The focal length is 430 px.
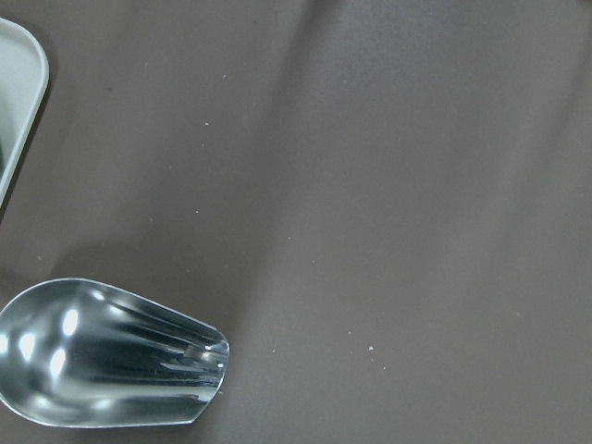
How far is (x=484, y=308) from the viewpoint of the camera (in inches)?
12.34

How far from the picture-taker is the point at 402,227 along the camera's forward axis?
31.2 cm

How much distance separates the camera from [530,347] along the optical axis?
0.314 meters

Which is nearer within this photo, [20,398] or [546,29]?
[20,398]

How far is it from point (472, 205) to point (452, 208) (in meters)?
0.014

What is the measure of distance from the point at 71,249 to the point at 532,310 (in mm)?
340

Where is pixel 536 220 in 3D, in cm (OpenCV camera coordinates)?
(17.4, 0.0, 31.2)

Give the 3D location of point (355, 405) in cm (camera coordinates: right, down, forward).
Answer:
(4.3, 13.6, 31.5)

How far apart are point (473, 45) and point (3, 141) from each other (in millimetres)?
347

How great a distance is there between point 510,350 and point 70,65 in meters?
0.382

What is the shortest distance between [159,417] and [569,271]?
0.308 metres

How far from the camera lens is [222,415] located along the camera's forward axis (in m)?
0.314

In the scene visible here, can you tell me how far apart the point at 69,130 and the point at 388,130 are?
0.232 m

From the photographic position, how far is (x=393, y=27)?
30.9cm

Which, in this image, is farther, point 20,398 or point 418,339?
point 418,339

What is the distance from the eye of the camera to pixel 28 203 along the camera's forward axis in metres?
0.311

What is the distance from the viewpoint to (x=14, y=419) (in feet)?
0.997

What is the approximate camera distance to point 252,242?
1.024 ft

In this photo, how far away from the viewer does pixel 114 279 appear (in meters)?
0.313

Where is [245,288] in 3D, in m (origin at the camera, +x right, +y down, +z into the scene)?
(-0.038, 0.049, 0.313)
